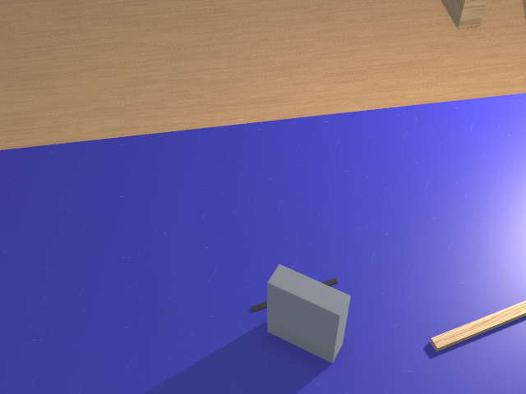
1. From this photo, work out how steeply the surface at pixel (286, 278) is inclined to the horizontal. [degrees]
0
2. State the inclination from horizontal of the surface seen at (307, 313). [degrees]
90
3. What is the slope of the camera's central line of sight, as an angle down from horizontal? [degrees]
49
